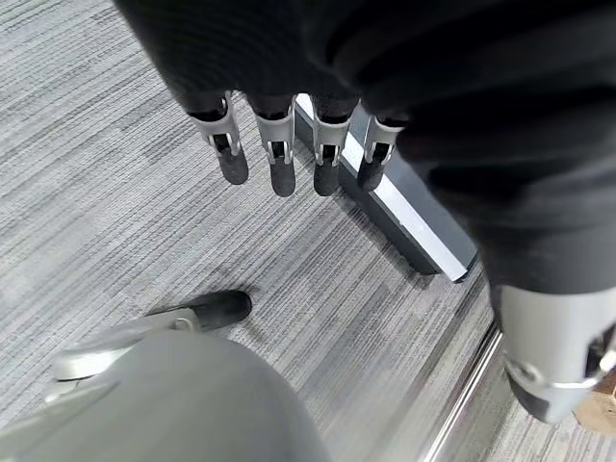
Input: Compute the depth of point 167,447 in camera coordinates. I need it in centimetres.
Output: approximately 14.3 centimeters
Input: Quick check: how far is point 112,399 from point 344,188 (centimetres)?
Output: approximately 52.9 centimeters
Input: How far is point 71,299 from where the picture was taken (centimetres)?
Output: approximately 47.5 centimeters
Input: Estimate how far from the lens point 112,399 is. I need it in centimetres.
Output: approximately 17.4 centimeters
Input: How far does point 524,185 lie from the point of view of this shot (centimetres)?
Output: approximately 5.3 centimeters
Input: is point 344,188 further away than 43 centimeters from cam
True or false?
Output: true
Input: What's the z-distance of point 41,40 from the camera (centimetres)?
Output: approximately 50.4 centimeters
